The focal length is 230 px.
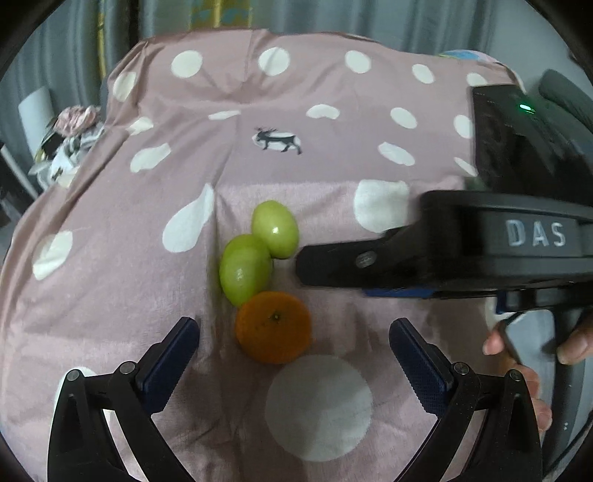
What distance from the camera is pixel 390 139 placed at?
1.152 feet

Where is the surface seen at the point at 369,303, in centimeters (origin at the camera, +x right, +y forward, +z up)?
(5.5, 16.0, -3.8)

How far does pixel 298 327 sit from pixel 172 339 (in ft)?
0.209

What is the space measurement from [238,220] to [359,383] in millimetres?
149

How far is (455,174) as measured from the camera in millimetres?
316

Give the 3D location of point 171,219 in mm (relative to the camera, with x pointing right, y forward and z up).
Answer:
(-113, 187, 30)

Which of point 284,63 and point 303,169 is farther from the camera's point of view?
point 284,63

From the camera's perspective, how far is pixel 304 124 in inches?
13.88

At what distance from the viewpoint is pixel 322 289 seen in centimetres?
16.4

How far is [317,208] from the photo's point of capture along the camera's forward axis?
0.654 ft

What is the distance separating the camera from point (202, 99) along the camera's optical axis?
0.369m

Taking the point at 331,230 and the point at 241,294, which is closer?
the point at 241,294

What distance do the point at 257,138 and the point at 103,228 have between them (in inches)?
8.99

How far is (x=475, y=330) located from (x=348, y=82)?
51.1 centimetres

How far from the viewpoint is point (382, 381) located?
0.403 feet

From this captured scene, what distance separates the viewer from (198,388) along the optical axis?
9.3cm

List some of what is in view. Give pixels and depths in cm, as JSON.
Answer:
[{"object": "pink polka-dot cloth", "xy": [112, 282], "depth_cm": 14.2}]

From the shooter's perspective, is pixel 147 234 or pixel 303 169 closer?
pixel 147 234
